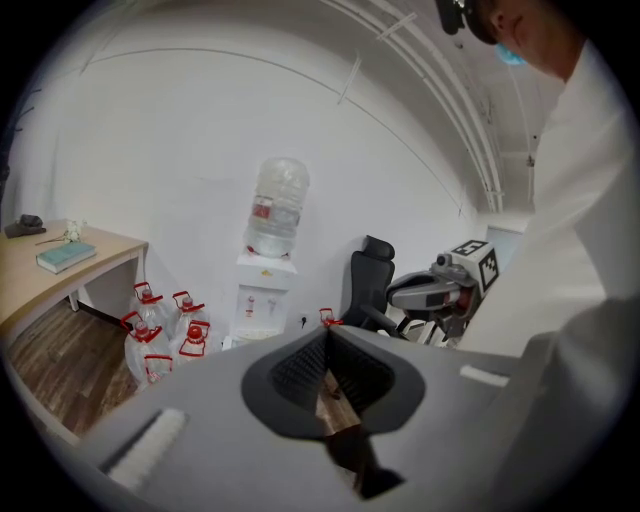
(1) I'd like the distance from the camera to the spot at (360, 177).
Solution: It's roughly 108.2 centimetres from the lens.
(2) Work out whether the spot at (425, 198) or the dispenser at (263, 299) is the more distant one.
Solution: the spot at (425, 198)
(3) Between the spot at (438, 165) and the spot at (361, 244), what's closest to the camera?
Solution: Looks like the spot at (361, 244).
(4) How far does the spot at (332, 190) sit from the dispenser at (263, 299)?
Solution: I'd say 83.4 centimetres.
